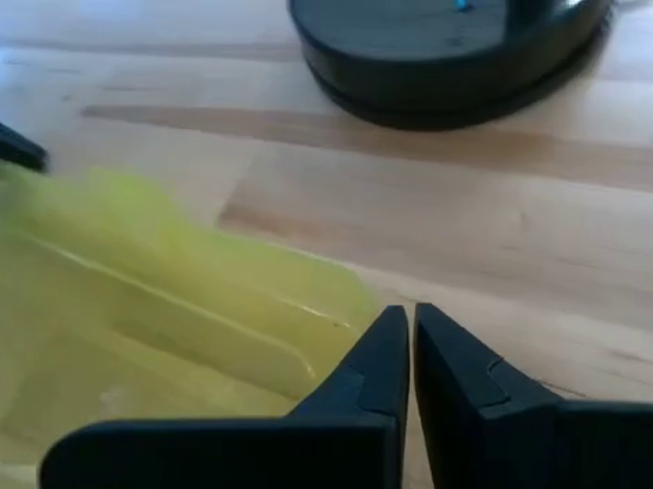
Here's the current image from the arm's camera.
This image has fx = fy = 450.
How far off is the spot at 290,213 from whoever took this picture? Approximately 17.1cm.
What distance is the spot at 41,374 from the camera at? The camera is 16.8cm from the spot at 41,374.
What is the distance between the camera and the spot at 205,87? Roughly 22.7cm from the viewpoint.
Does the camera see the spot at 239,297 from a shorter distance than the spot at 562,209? no
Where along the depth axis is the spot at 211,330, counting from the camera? Looks like 15.4cm.
